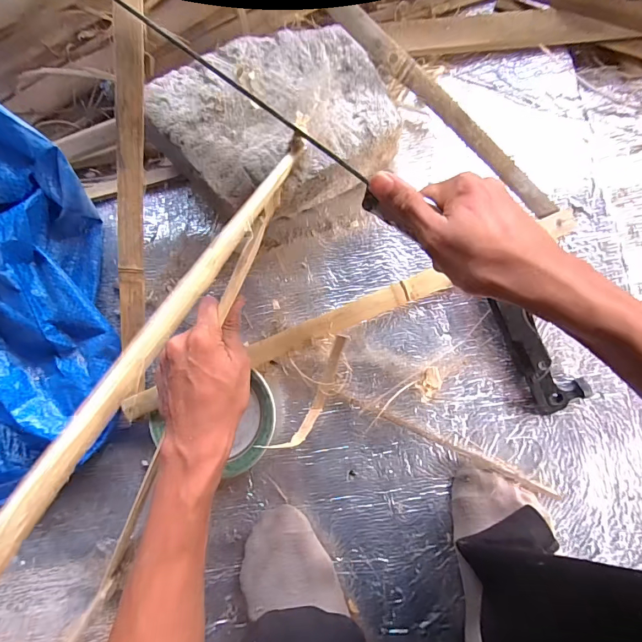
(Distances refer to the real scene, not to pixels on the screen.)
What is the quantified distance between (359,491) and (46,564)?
359 millimetres

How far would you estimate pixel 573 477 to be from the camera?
0.406 meters

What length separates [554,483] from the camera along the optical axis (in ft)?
1.336

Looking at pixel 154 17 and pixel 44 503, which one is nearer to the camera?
pixel 44 503

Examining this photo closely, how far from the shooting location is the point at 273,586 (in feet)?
1.319

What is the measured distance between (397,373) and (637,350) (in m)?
0.215

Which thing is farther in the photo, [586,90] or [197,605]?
[586,90]

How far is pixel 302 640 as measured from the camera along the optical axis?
0.292m

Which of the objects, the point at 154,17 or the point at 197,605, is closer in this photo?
the point at 197,605

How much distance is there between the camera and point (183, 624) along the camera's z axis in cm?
29.8

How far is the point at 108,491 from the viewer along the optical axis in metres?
0.447

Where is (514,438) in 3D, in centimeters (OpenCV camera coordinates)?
(20.0, 12.1, 41.5)

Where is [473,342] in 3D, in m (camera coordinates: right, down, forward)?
(0.160, 0.022, 0.422)

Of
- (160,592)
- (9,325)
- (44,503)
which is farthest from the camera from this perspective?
(9,325)

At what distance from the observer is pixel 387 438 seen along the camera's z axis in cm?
42.6

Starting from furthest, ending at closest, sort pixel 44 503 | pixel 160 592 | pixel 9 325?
pixel 9 325, pixel 160 592, pixel 44 503

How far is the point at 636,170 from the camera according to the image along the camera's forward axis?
1.357ft

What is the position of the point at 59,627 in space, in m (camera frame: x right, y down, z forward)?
(-0.291, 0.342, 0.448)

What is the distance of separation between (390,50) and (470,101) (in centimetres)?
14.1

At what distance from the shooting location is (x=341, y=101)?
362 mm

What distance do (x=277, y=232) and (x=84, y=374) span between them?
0.247 meters

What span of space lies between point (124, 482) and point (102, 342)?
0.166 m

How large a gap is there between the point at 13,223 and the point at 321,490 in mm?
394
